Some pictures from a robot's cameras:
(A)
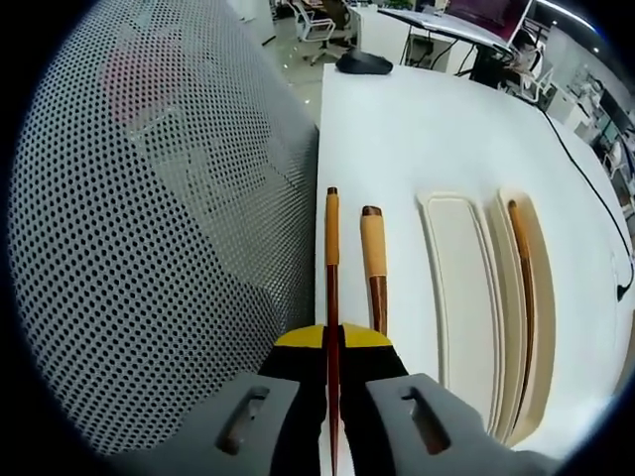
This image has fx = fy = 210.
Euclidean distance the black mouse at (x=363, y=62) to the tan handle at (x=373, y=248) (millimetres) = 327
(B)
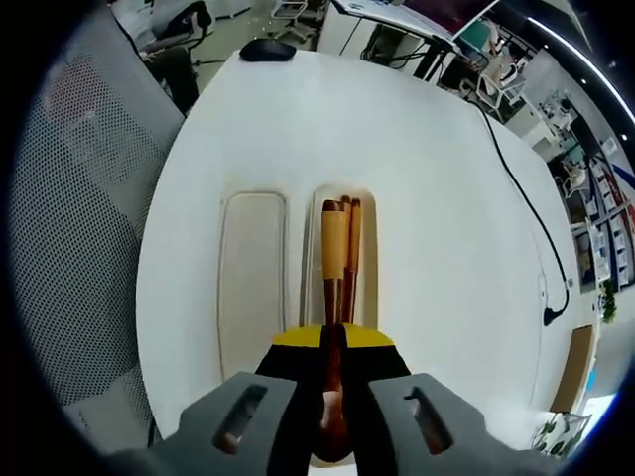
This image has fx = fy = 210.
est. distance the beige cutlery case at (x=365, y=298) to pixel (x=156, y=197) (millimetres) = 216
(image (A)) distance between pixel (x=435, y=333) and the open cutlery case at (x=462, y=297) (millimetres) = 34
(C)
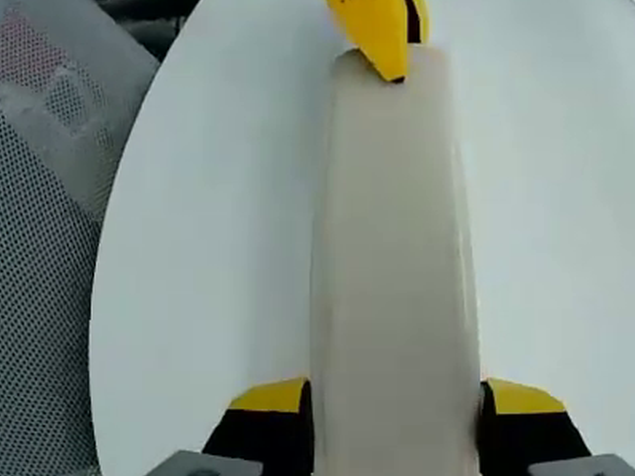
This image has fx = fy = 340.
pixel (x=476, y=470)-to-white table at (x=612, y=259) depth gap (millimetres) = 53
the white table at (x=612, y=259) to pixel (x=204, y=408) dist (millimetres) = 226
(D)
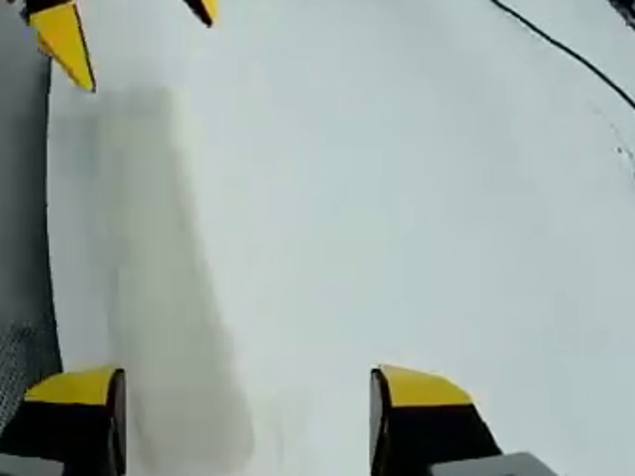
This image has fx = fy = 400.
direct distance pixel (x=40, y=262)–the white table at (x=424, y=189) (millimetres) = 284
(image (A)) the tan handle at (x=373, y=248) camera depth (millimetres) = 145
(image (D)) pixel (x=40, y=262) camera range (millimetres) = 227
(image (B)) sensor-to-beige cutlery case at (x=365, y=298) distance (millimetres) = 153
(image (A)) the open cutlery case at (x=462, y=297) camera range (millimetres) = 128
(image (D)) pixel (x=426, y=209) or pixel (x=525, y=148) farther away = pixel (x=525, y=148)
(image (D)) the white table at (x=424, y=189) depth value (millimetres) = 291
